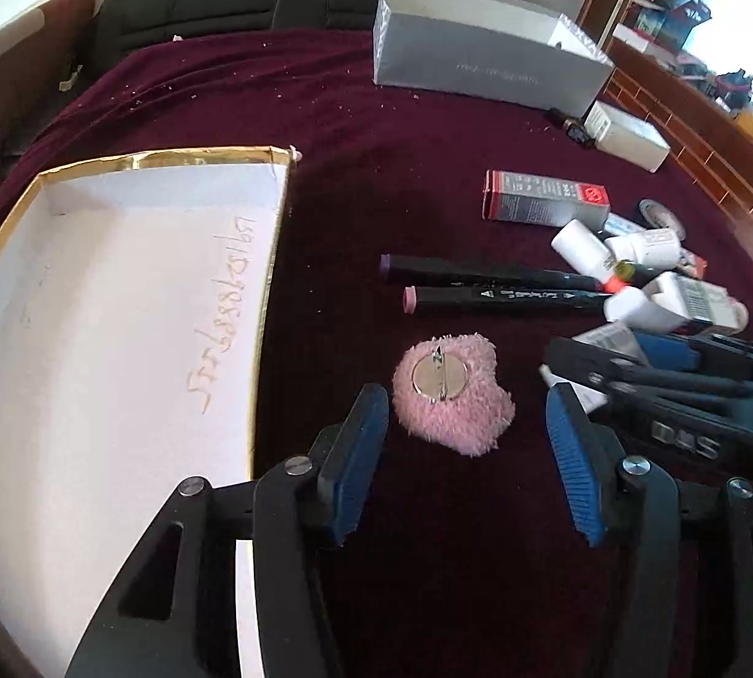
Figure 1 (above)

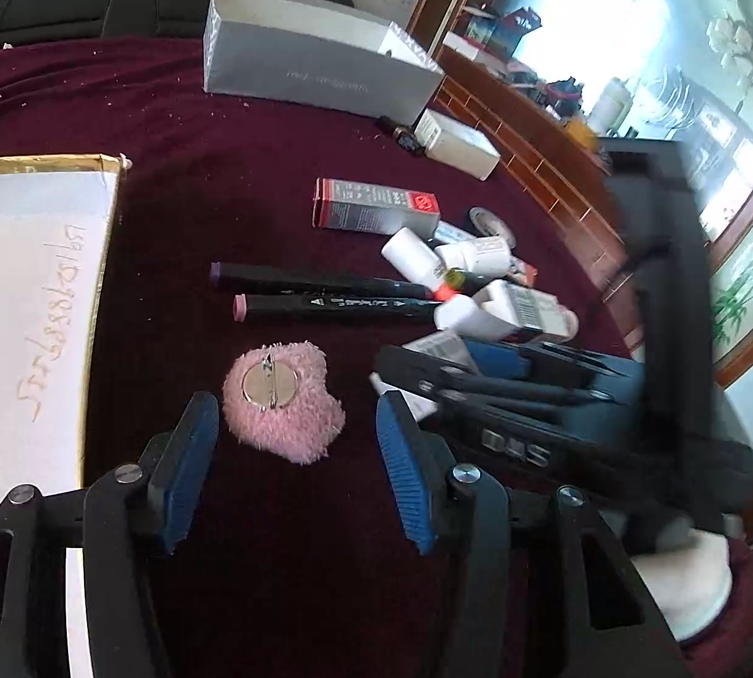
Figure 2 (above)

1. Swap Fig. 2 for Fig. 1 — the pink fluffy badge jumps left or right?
right
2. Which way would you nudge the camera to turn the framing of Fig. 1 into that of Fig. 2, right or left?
right
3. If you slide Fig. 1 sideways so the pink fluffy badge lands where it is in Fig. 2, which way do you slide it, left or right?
left
